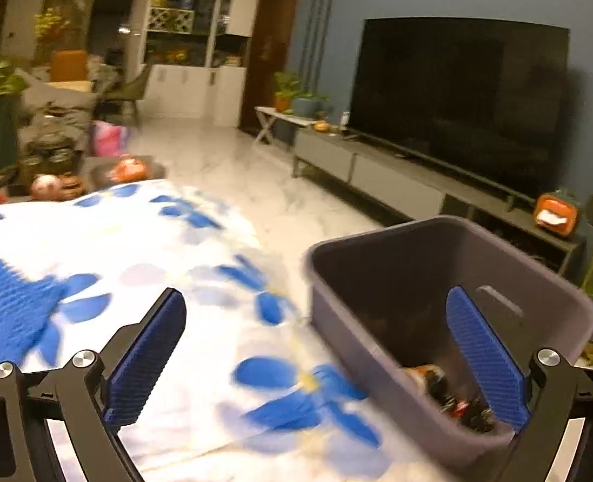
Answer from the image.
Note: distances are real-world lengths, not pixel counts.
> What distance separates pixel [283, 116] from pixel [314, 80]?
I get 0.54 metres.
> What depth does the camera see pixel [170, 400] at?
I'd say 0.16 metres.
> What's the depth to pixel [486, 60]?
About 1.23 metres from the camera.
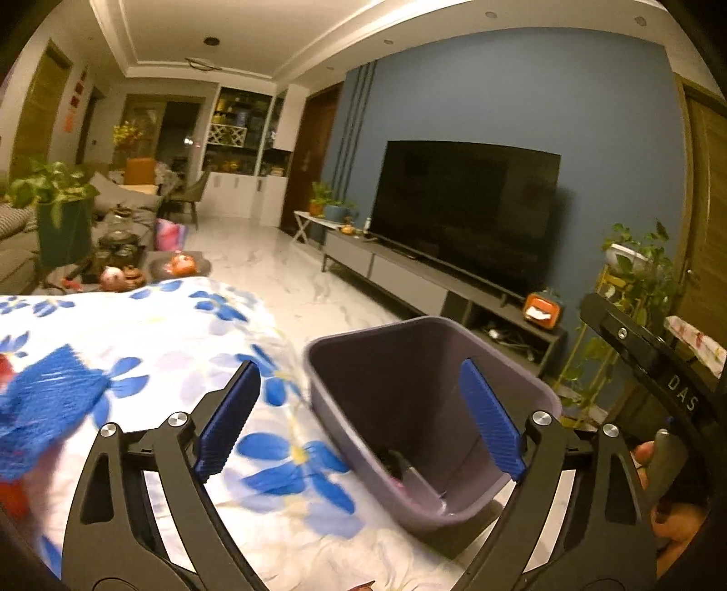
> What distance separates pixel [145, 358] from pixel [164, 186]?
I get 3.28 metres.
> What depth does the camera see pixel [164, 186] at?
I'd say 2.42 metres.
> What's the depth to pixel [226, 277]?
About 1.94 metres from the camera.
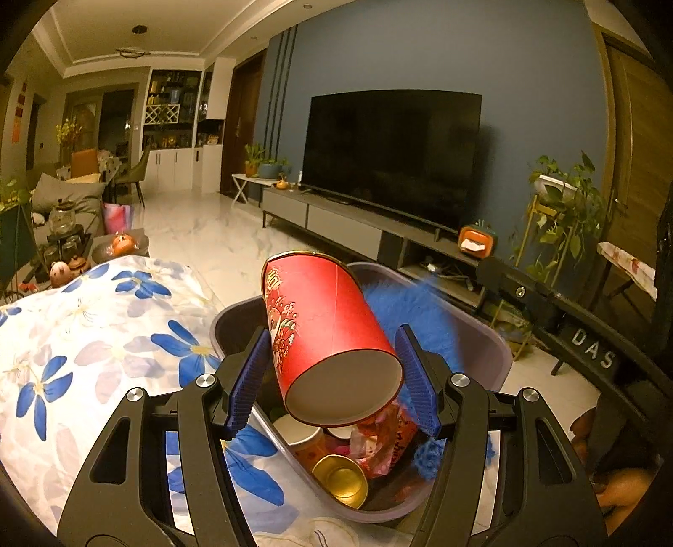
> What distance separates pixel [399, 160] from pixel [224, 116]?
I get 3.54 metres.
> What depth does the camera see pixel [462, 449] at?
I'd say 0.05 metres.
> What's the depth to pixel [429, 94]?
About 1.19 metres from the camera.
